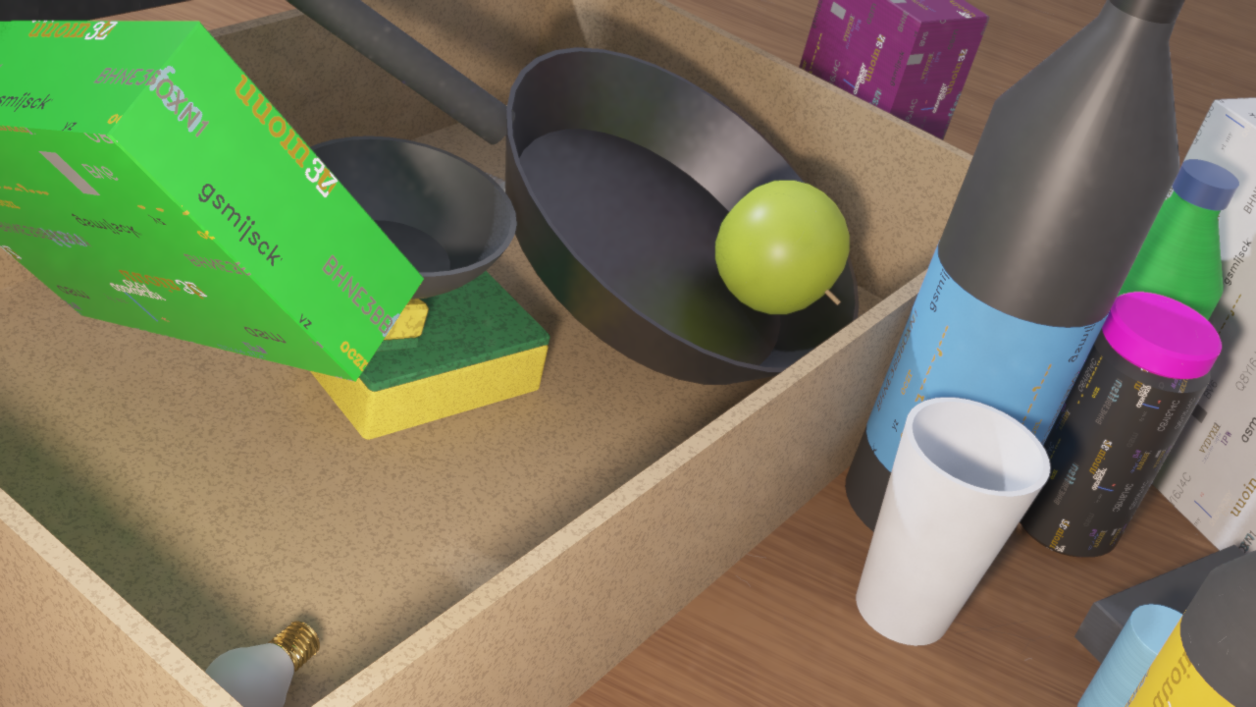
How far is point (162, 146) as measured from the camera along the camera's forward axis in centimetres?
48.6

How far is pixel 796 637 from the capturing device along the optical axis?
0.683 metres

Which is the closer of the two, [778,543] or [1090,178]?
[1090,178]

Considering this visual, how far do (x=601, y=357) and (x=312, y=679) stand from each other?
289mm

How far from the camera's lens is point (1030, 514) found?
770 mm

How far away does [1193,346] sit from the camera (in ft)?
2.294

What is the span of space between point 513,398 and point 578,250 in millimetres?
89

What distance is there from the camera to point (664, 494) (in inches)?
22.87

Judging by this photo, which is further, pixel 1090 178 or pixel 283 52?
pixel 283 52

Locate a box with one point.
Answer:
[184,198]

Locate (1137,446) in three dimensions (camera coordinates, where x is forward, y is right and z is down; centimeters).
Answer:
(72.0, 25.9, 4.7)

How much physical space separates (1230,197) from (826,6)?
12.52 inches

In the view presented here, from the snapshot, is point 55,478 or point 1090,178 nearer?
point 1090,178

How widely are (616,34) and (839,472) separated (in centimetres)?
38.0

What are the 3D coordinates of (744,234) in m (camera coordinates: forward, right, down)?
(0.798, 0.066, -0.067)

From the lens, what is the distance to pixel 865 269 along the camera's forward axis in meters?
0.942

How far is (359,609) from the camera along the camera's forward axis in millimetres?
637

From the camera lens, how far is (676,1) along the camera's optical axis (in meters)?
1.291

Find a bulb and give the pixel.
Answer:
[265,667]
